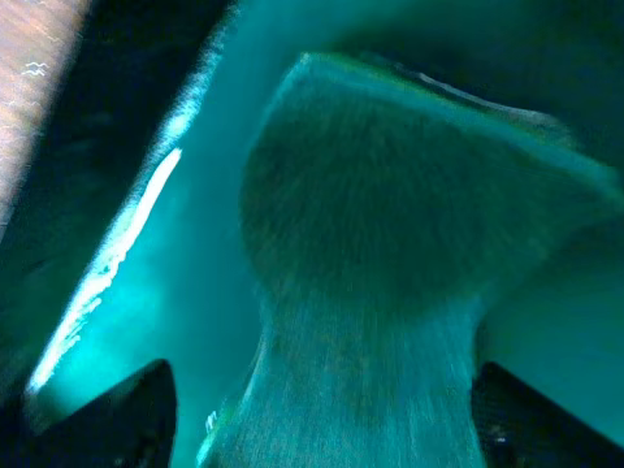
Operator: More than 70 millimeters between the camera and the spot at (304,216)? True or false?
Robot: true
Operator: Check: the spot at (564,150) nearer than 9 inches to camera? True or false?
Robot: true
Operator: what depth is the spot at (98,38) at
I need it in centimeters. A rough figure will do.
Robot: 8 centimeters
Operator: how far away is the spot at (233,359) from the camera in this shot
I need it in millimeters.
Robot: 133 millimeters
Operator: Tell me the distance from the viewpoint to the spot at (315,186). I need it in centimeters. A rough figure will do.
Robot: 10 centimeters
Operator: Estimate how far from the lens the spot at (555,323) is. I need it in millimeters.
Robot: 111 millimeters
